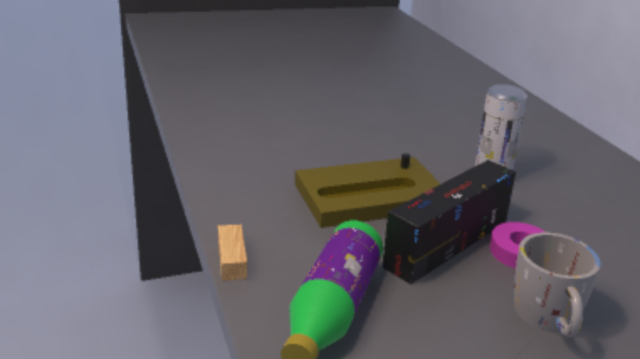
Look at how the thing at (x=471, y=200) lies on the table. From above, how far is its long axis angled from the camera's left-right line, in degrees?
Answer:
44
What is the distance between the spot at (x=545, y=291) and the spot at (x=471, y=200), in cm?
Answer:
14.6
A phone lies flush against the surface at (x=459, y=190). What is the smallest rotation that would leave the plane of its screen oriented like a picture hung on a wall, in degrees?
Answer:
89
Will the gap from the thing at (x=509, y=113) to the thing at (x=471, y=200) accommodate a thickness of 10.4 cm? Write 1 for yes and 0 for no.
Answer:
0
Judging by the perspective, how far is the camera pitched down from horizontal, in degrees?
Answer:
29
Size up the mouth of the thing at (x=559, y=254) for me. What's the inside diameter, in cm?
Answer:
7.0
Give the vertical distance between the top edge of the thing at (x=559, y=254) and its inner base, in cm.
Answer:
6.6
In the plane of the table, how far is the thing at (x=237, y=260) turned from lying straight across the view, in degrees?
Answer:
80
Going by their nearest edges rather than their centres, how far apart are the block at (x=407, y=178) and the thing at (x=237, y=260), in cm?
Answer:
9.6
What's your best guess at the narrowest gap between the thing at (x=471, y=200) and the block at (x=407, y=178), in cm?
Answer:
2.6
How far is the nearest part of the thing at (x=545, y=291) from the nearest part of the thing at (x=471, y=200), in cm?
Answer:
8.3
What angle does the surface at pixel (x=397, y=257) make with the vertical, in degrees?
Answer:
0
